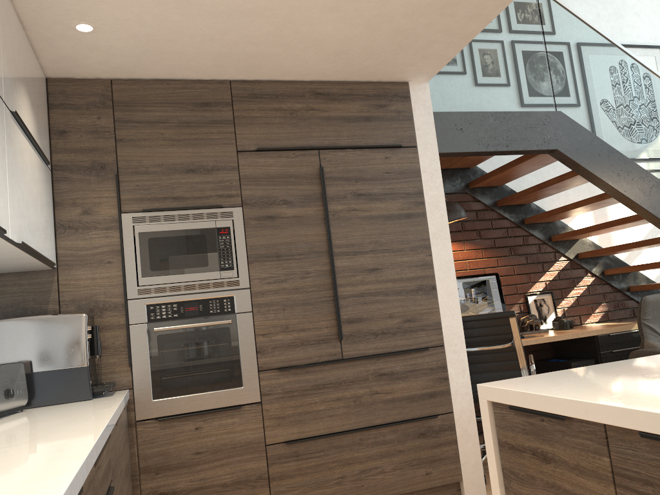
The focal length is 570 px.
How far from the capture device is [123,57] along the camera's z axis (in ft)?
8.86

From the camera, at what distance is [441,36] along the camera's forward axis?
2855mm

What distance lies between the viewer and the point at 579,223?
206 inches

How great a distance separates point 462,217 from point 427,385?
1.68 m

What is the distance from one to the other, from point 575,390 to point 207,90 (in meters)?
2.39

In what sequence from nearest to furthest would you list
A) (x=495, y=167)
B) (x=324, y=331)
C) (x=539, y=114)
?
(x=324, y=331), (x=539, y=114), (x=495, y=167)

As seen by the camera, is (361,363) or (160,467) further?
(361,363)

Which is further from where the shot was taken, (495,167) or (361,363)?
(495,167)

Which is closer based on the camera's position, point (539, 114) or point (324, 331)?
point (324, 331)

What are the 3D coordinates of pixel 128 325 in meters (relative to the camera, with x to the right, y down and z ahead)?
(-0.97, 0.38, 2.75)

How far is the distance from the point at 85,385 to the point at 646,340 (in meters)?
3.29

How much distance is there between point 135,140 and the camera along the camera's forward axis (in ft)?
9.47

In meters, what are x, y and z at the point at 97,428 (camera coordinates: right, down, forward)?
(-0.65, 0.50, 1.59)

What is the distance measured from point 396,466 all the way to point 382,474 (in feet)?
0.28

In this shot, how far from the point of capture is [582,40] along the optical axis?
4.05 meters

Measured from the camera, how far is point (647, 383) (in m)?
1.30

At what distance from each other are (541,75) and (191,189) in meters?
2.52

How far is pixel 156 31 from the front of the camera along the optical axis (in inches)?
98.6

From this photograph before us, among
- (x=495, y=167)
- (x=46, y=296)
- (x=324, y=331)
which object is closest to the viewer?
(x=46, y=296)

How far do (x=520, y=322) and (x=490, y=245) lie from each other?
27.2 inches

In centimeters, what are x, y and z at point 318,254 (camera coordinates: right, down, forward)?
(-6, 4, 307)

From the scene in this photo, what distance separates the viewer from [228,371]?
15.6ft

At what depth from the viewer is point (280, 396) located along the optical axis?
290 cm
